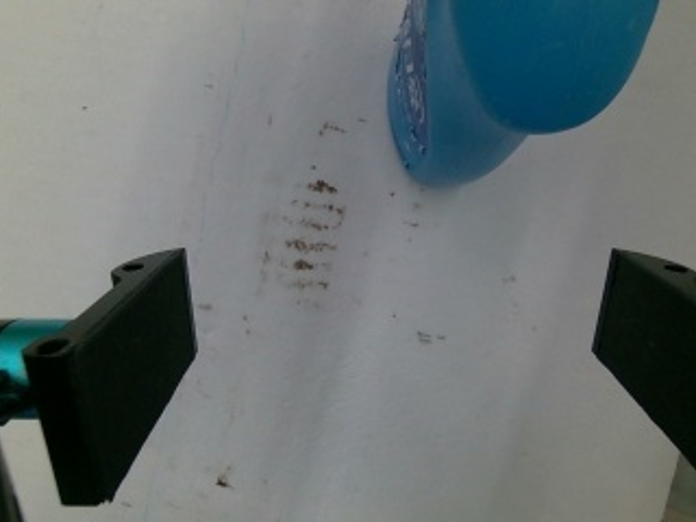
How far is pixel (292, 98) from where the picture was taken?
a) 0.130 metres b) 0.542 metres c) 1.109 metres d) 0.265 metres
d

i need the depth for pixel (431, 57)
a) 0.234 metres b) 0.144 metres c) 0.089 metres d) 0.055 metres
b

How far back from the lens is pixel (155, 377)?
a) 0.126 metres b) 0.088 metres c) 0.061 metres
b

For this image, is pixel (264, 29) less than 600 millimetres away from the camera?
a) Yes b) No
a

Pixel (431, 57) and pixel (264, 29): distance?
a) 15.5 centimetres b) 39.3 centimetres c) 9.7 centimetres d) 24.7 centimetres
a

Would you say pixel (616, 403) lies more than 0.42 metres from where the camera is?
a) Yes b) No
b

